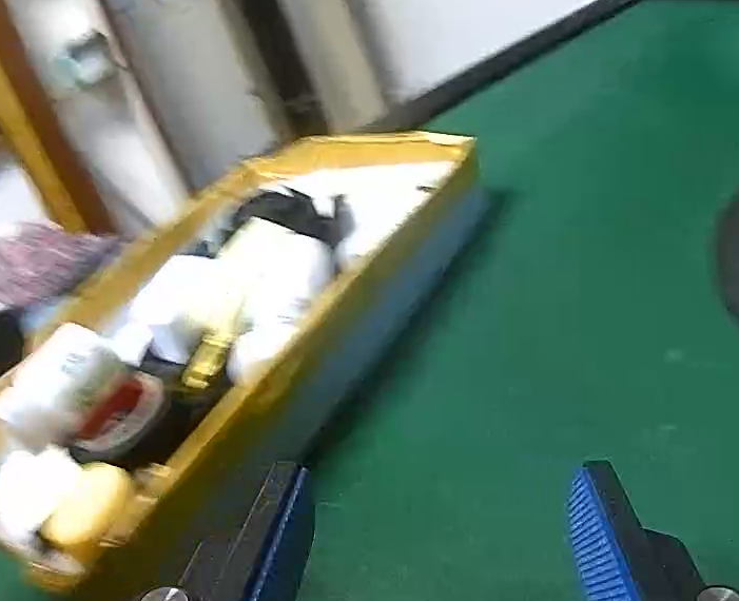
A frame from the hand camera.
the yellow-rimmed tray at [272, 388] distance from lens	21.8 centimeters
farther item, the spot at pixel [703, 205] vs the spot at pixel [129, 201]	the spot at pixel [129, 201]
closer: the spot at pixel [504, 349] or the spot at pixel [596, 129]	the spot at pixel [504, 349]
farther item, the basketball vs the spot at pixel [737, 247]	no basketball in view
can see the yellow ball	yes
